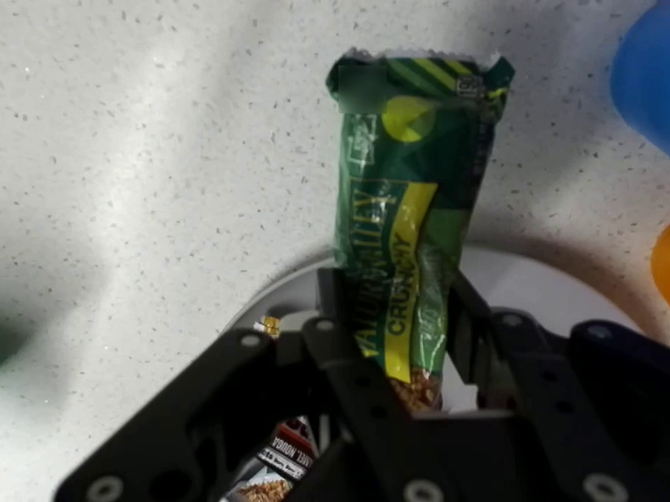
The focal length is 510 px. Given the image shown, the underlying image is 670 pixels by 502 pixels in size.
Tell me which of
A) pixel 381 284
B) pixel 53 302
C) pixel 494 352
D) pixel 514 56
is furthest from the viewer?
pixel 53 302

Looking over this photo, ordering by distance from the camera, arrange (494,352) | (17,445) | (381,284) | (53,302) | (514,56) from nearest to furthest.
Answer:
(494,352)
(381,284)
(514,56)
(53,302)
(17,445)

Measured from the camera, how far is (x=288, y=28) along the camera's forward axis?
0.217 meters

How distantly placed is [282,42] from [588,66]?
12.7cm

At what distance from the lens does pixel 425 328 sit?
6.13 inches

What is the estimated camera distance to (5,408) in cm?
32.6

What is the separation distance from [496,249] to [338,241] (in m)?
0.126

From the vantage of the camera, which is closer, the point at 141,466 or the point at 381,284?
the point at 141,466

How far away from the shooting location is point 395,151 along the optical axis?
0.454 feet

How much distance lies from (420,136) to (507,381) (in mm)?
65

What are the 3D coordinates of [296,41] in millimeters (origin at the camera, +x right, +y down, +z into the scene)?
(-17, -90, 219)

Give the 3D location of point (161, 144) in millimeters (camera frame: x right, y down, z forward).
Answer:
(-84, -52, 242)

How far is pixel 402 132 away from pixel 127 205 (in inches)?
6.85

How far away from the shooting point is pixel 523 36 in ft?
0.705

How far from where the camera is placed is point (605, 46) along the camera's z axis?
0.215m

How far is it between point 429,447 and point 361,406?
0.015 m

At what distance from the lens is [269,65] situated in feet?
0.735

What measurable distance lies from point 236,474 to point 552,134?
196 mm

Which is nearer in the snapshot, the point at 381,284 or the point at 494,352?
the point at 494,352

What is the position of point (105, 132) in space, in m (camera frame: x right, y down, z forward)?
(-0.111, -0.058, 0.241)

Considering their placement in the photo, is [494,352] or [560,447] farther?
[494,352]

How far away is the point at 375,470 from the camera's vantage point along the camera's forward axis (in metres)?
0.075

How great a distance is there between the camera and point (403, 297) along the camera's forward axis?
0.155 metres
